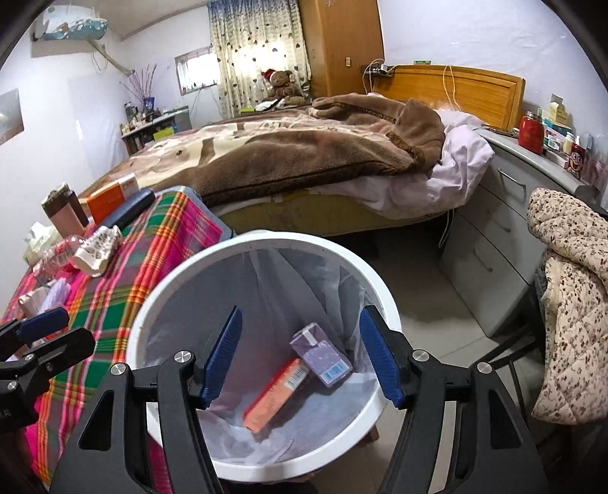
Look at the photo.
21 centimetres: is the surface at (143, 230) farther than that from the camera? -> Yes
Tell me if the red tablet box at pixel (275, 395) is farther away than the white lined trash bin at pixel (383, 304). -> Yes
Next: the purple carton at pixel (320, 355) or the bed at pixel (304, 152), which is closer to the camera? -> It's the purple carton.
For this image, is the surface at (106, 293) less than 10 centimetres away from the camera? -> No
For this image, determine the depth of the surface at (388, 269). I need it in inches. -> Approximately 34.1 inches.
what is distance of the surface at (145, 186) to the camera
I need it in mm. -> Depth: 697 millimetres.
